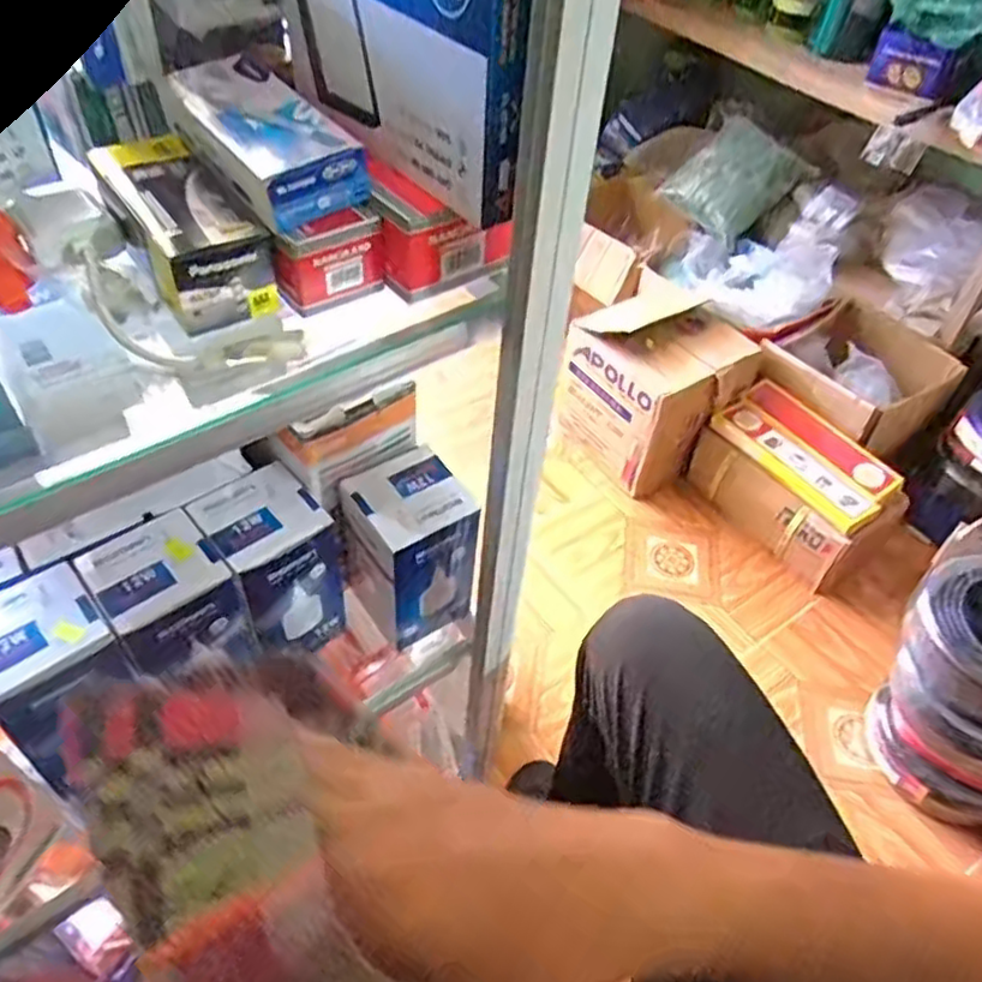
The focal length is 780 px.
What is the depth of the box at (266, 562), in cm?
65.0
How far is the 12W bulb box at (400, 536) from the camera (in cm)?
67.7
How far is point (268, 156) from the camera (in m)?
0.407
